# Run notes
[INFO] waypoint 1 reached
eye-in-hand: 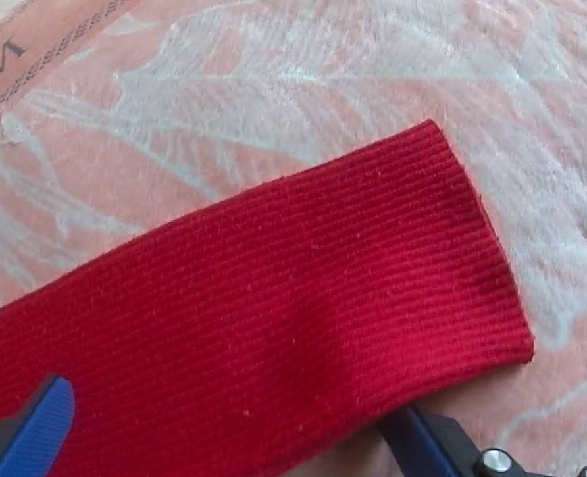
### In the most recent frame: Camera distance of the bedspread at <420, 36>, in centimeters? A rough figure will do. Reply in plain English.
17 cm from the camera.

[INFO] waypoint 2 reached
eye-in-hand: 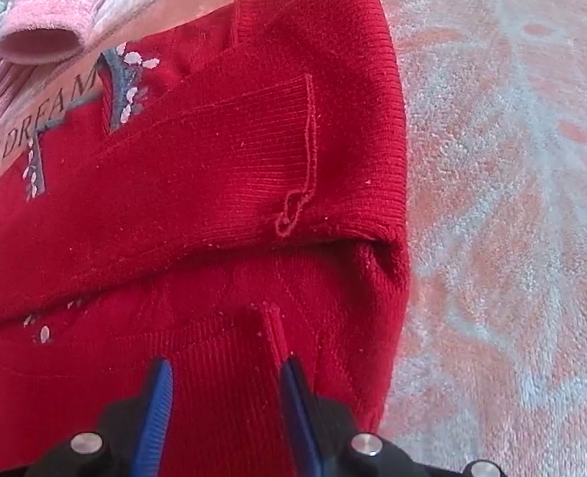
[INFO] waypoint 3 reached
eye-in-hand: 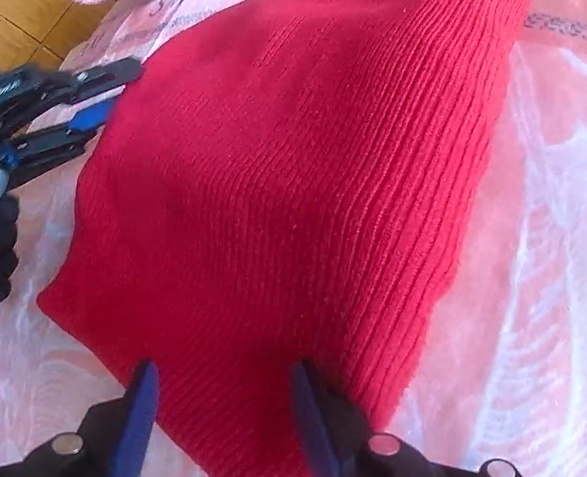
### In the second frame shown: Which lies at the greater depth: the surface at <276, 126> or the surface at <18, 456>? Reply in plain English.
The surface at <18, 456>, it's more distant.

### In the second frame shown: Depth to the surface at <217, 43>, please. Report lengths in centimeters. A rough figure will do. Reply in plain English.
The depth is 23 cm.

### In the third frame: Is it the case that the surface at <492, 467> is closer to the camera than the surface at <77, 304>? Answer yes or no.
yes

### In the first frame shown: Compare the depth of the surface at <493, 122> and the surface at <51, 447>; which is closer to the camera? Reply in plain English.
The nearer one is the surface at <51, 447>.

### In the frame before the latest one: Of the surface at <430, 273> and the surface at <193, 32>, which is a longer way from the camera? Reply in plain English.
Farther: the surface at <193, 32>

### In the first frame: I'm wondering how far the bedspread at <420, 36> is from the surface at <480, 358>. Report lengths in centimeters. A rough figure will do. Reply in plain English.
Roughly 14 cm in a straight line.

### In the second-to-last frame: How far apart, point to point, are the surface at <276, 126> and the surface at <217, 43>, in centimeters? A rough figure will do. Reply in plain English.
About 10 cm.

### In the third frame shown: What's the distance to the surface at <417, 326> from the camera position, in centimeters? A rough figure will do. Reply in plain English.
It's 12 cm away.

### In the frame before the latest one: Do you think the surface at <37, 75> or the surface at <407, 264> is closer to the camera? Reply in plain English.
The nearer one is the surface at <407, 264>.

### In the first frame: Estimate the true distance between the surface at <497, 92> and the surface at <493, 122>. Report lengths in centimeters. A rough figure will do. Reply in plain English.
About 2 cm apart.

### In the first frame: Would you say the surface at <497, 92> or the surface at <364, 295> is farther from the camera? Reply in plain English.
The surface at <497, 92> is deeper.

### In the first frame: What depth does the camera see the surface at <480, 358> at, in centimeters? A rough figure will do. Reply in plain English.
Maybe 10 cm.

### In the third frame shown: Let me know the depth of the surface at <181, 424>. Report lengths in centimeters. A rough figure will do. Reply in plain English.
About 15 cm.

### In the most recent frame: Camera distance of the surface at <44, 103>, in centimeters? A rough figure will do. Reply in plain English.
Maybe 19 cm.

